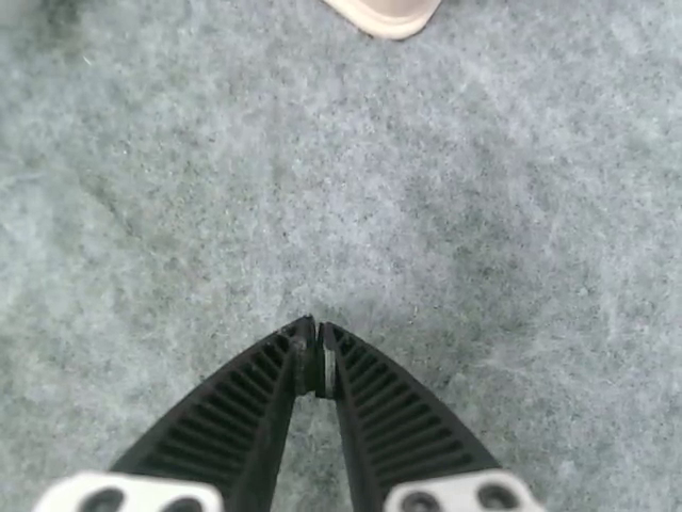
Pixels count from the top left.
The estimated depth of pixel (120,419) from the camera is 13 cm.
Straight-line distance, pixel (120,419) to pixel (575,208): 17 cm.
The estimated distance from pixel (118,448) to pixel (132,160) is 8 cm.
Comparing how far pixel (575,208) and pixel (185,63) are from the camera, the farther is pixel (575,208).
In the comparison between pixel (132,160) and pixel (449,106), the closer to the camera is pixel (132,160).
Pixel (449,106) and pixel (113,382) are 14 cm apart.
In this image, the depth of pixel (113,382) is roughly 13 cm.
